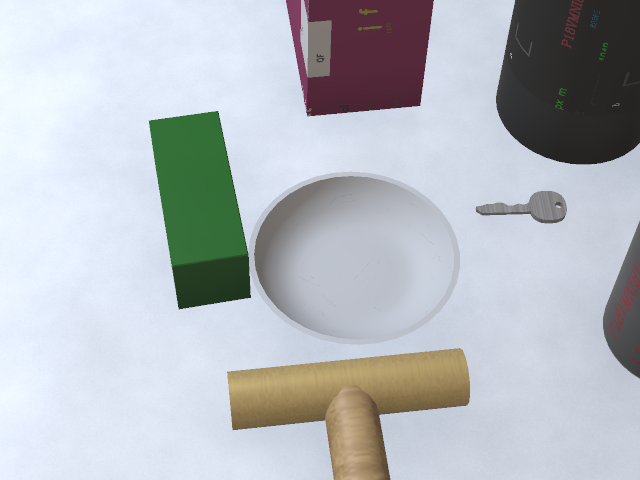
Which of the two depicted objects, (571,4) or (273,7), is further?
(273,7)

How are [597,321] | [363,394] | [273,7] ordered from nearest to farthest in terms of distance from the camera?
[363,394]
[597,321]
[273,7]

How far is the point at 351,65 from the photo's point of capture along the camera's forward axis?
636mm

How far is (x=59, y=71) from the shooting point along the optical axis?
26.86 inches

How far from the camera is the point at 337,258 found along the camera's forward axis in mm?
603

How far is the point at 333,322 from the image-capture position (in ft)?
1.898

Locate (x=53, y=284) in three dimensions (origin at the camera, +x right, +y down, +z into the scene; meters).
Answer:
(-0.135, 0.023, 0.595)

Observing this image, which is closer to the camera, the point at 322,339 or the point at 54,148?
the point at 322,339

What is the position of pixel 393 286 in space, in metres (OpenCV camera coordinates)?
(0.037, 0.023, 0.593)

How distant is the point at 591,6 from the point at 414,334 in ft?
0.589

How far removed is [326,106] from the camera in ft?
2.164

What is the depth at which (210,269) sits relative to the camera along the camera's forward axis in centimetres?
56.5

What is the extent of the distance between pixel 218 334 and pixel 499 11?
0.927ft

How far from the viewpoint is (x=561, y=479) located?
53.7 cm

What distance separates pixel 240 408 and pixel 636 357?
18.8 centimetres

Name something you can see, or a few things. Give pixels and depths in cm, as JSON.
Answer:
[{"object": "block", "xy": [200, 210], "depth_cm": 57.6}, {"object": "bowl", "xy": [354, 258], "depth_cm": 60.3}]

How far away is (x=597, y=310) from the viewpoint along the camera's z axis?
23.29 inches

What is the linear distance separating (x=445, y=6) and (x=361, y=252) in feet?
0.647
